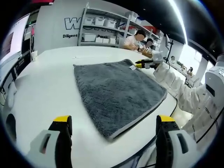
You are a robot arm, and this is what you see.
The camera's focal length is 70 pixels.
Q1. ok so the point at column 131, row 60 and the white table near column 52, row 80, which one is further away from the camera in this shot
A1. Looks like the point at column 131, row 60.

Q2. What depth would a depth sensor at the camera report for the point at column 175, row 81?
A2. Its depth is about 309 mm.

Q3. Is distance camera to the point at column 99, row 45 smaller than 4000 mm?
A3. Yes

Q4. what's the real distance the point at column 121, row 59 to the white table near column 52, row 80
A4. About 531 mm.

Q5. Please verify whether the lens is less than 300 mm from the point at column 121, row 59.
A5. No

